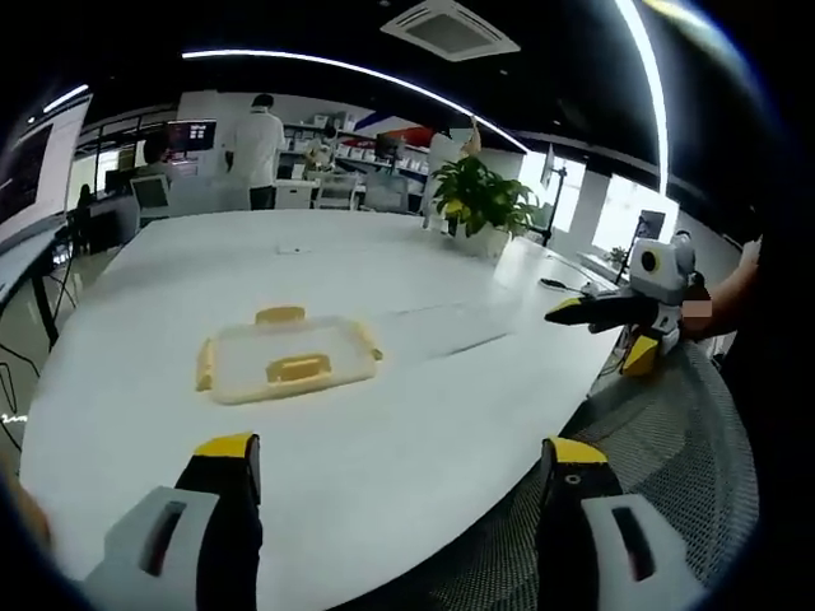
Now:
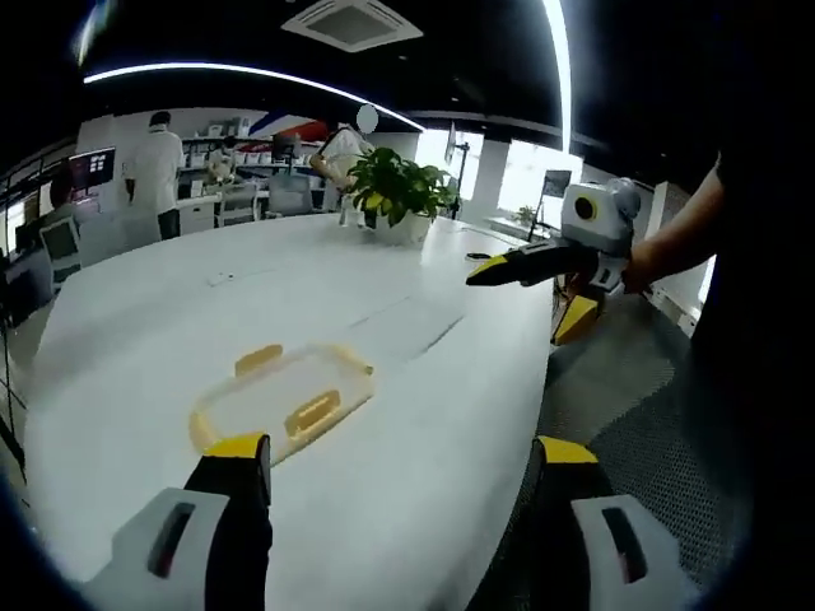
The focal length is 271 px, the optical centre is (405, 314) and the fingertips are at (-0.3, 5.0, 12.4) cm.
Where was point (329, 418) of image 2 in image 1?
[316, 380]
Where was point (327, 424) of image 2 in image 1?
[314, 386]
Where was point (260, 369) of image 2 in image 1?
[279, 326]
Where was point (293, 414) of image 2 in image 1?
[277, 362]
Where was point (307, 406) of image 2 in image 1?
[294, 360]
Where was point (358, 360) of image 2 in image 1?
[370, 342]
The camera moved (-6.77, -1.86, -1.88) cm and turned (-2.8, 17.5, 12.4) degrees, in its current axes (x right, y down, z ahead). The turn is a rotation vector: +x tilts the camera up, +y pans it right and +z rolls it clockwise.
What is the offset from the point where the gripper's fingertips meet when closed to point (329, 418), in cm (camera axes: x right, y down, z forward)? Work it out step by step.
In image 1: (316, 380)
Lens distortion: small
With the camera's turn undone = (316, 380) rotated by (2.8, -17.5, -12.4) degrees = (232, 405)
Shift in x = 232 - 329 = -97 px
Pixels from centre = 232 - 405 = -173 px
Depth = (focal length * move right - pixels from centre * move ahead) / shift = (271 * (-6.77) - (-173) * (-1.88)) / (-97) = (-1834.67 - 325.24) / (-97) = -2159.91 / (-97) = 22.3 cm
Right of the camera: about -6.8 cm
Down from the camera: about 9.3 cm
From the fingertips = (right, down, depth) - fingertips = (-6.8, 9.3, 22.3) - (-0.3, 5.0, 12.4) = (-6.5, 4.3, 9.9) cm
Would the fingertips close on that exact spot? no
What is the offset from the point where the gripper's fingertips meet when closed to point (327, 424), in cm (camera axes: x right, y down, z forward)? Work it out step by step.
In image 1: (314, 386)
Lens distortion: small
With the camera's turn undone = (314, 386) rotated by (2.8, -17.5, -12.4) degrees = (231, 412)
Shift in x = 231 - 327 = -96 px
Pixels from centre = 231 - 405 = -174 px
Depth = (focal length * move right - pixels from centre * move ahead) / shift = (271 * (-6.77) - (-174) * (-1.88)) / (-96) = (-1834.67 - 327.12) / (-96) = -2161.79 / (-96) = 22.5 cm
Right of the camera: about -7.1 cm
Down from the camera: about 10.0 cm
From the fingertips = (right, down, depth) - fingertips = (-7.1, 10.0, 22.5) - (-0.3, 5.0, 12.4) = (-6.8, 5.0, 10.1) cm
Would the fingertips close on that exact spot? no
